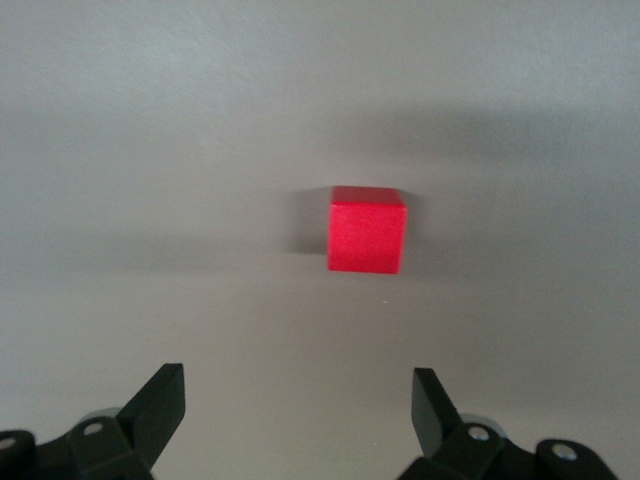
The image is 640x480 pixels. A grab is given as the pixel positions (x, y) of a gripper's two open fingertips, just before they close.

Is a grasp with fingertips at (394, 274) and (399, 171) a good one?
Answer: Yes

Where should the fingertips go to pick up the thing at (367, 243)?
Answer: [[314, 223], [412, 226]]

